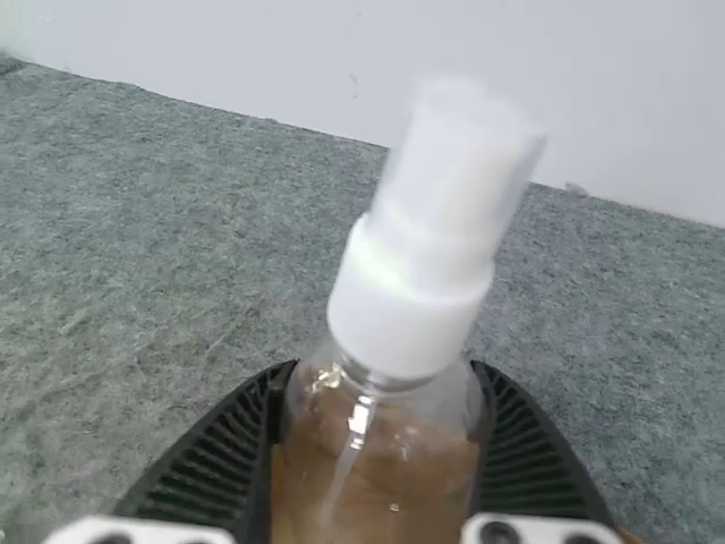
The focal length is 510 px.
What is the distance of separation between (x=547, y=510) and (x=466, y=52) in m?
0.271

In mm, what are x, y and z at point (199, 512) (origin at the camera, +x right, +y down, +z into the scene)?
(-28, 39, 84)

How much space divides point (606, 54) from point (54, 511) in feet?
1.052

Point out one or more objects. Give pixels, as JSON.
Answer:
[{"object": "clear bottle", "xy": [374, 453]}]

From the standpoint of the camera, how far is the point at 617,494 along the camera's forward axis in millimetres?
196

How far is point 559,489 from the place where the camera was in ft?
0.286

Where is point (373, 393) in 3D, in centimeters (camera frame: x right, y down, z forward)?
(0.0, 2.4, 10.3)

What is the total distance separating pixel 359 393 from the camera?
0.103 m

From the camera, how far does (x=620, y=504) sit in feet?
0.637

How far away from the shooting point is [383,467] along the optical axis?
0.106 m

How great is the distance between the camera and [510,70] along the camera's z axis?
298 mm

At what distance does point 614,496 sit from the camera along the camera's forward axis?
0.196 meters

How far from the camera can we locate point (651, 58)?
27.0 cm
